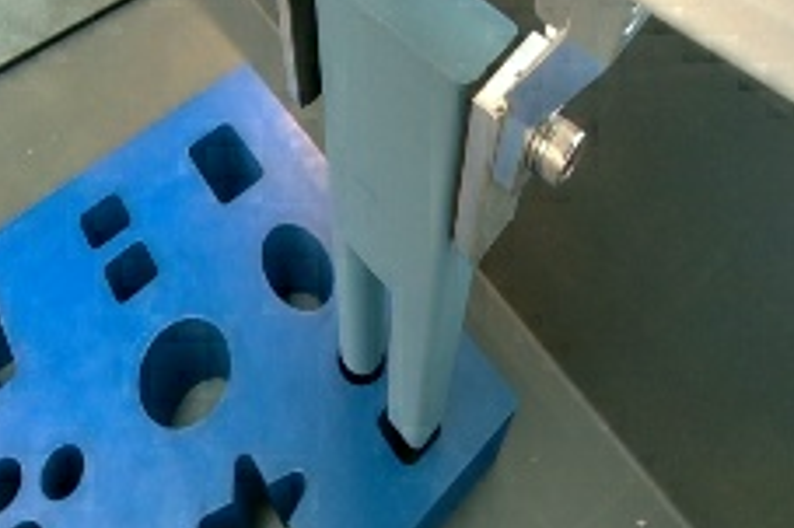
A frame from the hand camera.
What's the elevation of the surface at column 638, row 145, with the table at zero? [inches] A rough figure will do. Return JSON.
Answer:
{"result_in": 4}
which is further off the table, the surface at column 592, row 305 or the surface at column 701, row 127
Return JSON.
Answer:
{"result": "surface at column 701, row 127"}
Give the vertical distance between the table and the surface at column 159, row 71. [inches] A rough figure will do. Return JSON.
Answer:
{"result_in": 0}
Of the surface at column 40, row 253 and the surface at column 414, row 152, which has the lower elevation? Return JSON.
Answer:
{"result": "surface at column 40, row 253"}
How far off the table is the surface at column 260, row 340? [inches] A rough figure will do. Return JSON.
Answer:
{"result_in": 2}
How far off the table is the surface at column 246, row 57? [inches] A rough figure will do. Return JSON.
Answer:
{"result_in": 0}
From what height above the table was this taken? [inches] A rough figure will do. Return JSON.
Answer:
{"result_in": 11}
